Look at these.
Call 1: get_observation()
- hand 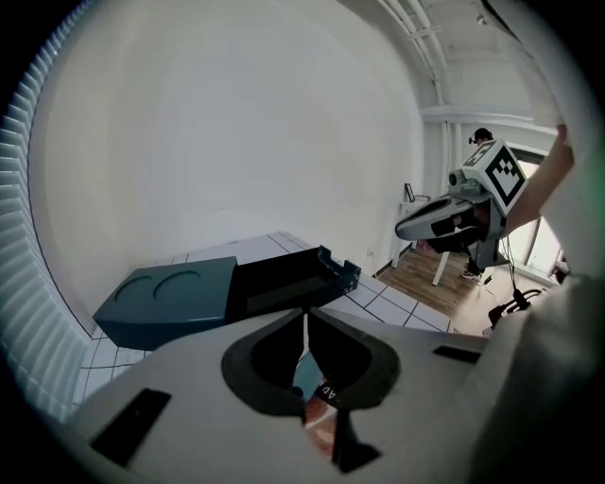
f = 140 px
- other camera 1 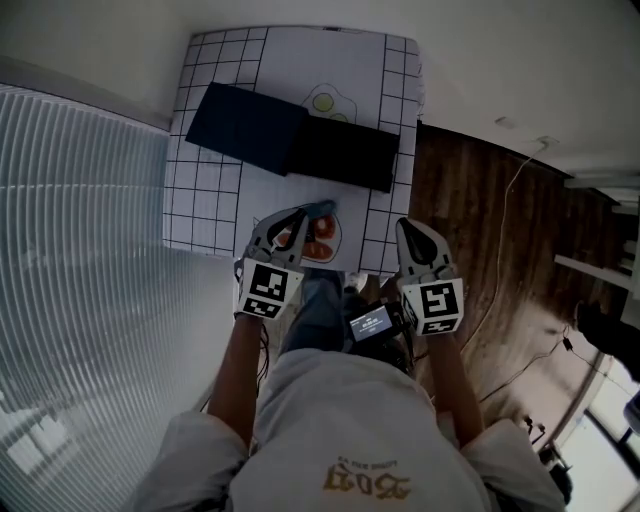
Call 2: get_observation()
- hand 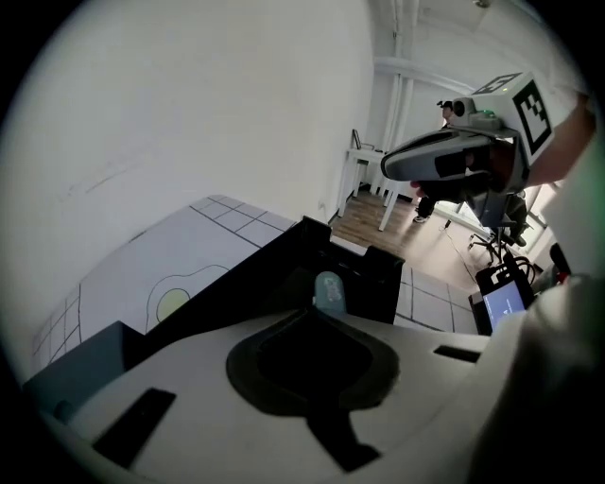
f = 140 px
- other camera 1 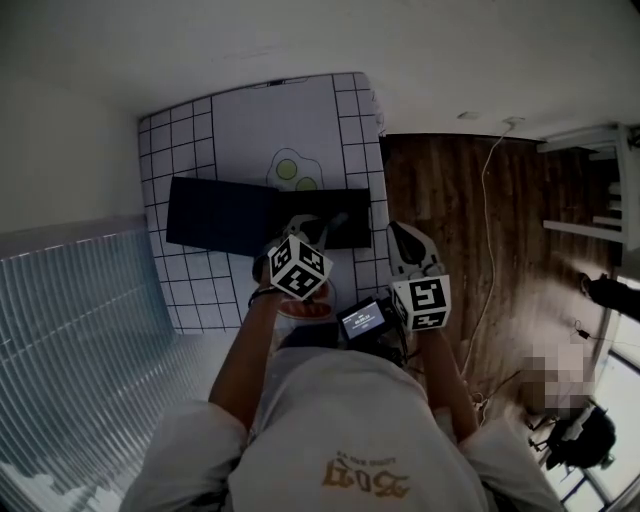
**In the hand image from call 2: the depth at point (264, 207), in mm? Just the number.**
521

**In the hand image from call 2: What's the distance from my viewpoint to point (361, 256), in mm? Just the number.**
157

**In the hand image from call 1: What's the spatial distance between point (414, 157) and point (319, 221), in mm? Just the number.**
1542

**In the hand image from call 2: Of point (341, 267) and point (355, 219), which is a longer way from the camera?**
point (355, 219)

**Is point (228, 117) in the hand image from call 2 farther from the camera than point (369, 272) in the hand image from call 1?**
No

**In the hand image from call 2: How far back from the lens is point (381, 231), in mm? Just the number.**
1447

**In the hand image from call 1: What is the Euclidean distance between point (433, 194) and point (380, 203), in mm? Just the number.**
1490

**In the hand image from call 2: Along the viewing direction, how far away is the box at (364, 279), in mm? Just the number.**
162

